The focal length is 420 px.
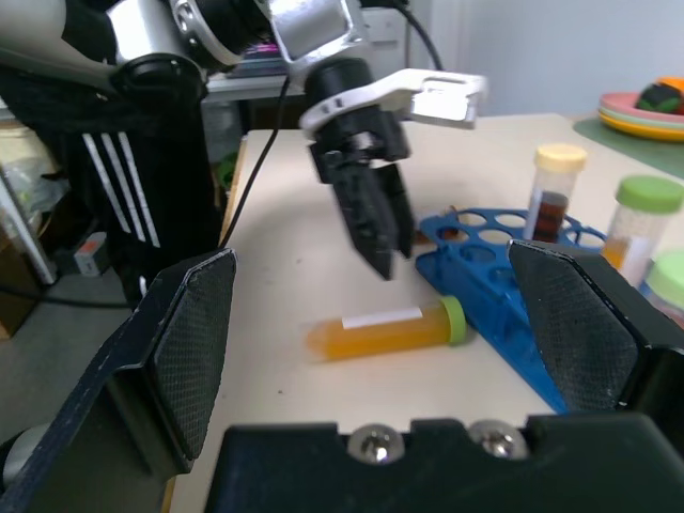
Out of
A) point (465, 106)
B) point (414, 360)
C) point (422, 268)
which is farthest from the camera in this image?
point (422, 268)

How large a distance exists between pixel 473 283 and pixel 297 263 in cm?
16.8

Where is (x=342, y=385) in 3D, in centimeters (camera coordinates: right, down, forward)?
(0.3, 8.7, 27.7)

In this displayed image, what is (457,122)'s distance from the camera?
9.54 inches

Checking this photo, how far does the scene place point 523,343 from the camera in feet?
0.898

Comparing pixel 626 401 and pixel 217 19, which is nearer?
pixel 626 401

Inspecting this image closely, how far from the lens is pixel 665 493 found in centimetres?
4.3

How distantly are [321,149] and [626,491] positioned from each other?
261 millimetres

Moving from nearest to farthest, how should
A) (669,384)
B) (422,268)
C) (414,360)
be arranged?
1. (669,384)
2. (414,360)
3. (422,268)

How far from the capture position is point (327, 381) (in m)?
0.281

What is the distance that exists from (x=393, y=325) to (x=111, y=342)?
234mm

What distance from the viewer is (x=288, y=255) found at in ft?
1.352

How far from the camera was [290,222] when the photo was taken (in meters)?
0.467

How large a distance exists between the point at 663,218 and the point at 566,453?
0.853 feet

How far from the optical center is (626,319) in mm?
64

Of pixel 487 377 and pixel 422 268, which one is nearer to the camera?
pixel 487 377

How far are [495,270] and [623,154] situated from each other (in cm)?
46.4

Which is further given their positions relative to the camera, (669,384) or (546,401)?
(546,401)

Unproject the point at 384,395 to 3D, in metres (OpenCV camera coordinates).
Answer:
(0.029, 0.091, 0.269)

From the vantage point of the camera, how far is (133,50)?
293 mm

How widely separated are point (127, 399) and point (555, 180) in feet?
1.025

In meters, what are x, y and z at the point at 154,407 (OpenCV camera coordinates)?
(-0.028, 0.024, 0.064)

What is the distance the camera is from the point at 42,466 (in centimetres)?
5.0
